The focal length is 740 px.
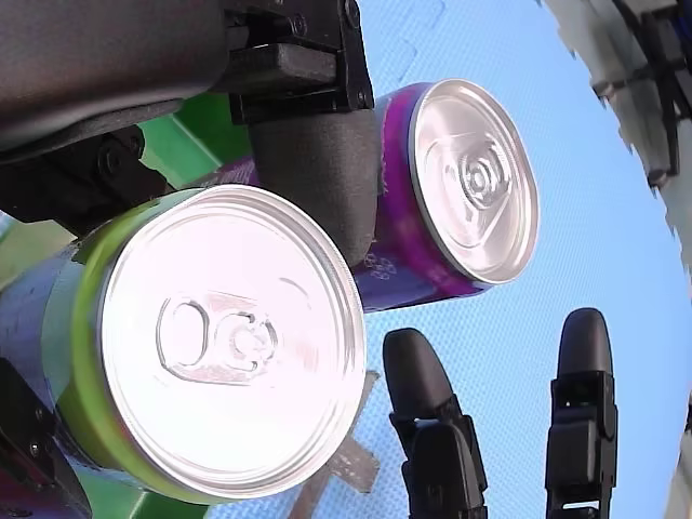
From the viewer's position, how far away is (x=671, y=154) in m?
1.782

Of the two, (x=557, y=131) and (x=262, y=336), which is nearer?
(x=262, y=336)

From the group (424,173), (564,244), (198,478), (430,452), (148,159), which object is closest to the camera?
(198,478)

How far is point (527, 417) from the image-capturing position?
42.1 cm

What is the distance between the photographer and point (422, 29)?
0.399 m

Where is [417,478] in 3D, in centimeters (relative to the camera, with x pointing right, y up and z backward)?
(3.9, -5.9, -22.7)

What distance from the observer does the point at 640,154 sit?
1.811 m

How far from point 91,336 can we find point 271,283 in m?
0.038

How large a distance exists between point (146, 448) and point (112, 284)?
27 millimetres

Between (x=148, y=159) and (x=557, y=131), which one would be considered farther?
(x=557, y=131)

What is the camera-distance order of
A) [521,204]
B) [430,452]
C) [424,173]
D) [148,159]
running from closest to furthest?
[424,173] → [521,204] → [430,452] → [148,159]

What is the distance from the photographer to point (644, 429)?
552 millimetres

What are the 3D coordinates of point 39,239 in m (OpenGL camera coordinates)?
(-0.089, 0.019, -0.236)

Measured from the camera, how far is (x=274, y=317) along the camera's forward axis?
13.4 cm

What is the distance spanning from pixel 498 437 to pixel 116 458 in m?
0.325

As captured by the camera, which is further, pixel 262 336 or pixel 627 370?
pixel 627 370

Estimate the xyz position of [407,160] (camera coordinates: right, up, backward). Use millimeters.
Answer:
(24, 30, -156)

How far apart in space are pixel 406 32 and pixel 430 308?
0.158 meters

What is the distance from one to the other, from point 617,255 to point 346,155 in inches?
18.14

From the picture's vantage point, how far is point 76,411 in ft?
0.371

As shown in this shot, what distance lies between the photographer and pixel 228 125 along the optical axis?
0.277 m

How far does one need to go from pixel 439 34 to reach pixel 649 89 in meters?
1.934

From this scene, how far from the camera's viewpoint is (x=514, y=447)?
409mm
